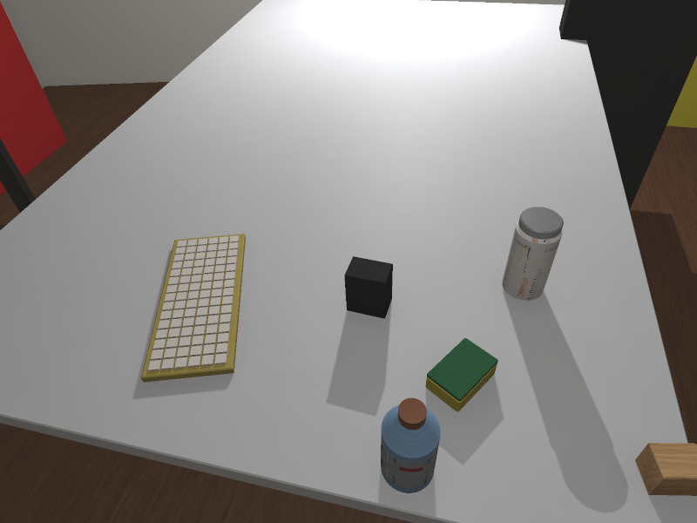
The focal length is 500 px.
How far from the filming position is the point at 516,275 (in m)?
0.77

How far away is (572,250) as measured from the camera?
884 millimetres

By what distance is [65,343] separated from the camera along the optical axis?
2.557 feet

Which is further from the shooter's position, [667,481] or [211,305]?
[211,305]

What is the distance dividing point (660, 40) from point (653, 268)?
3.262ft

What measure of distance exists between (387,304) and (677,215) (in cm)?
221.1

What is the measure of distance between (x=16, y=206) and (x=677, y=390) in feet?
9.54

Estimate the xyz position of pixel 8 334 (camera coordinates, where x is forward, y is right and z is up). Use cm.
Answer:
(79.7, -54.1, -11.6)

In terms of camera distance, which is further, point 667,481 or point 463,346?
point 463,346

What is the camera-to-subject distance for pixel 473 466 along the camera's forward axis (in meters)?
0.61

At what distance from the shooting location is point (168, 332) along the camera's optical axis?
76.8cm

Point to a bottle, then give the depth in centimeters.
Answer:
[409,445], 53.0 centimeters

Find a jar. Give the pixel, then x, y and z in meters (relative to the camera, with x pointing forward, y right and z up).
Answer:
(532, 253), at (0.730, 0.268, 0.012)

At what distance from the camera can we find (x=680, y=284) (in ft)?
6.77

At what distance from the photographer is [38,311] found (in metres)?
0.83

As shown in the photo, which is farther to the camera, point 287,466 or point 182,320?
point 182,320

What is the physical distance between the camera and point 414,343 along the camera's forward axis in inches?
29.58

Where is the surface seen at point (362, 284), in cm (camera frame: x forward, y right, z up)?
(75.0, 2.0, -3.5)

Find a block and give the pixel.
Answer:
(669, 468)

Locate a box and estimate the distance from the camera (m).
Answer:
(368, 287), 0.749 m

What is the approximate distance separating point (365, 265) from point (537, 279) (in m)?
0.26
